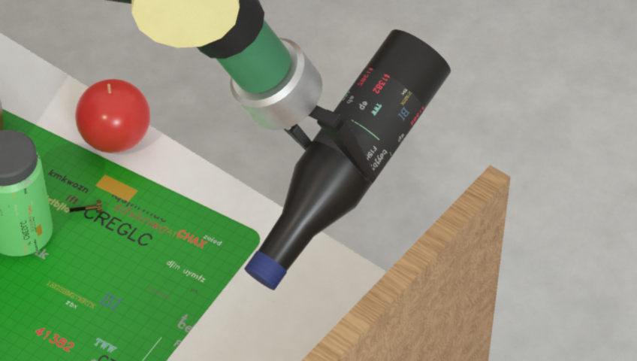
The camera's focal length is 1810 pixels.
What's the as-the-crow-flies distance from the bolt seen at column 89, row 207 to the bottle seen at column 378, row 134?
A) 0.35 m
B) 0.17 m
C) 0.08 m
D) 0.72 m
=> A
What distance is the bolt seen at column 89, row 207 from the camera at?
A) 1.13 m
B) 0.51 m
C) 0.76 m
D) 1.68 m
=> D
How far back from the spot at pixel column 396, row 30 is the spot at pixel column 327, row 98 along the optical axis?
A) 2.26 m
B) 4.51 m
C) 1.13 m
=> C
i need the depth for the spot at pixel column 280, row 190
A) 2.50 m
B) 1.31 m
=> A
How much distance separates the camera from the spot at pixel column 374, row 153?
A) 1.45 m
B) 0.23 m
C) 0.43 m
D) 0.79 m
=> A
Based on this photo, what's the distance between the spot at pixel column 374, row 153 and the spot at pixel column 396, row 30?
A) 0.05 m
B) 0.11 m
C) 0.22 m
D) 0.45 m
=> B
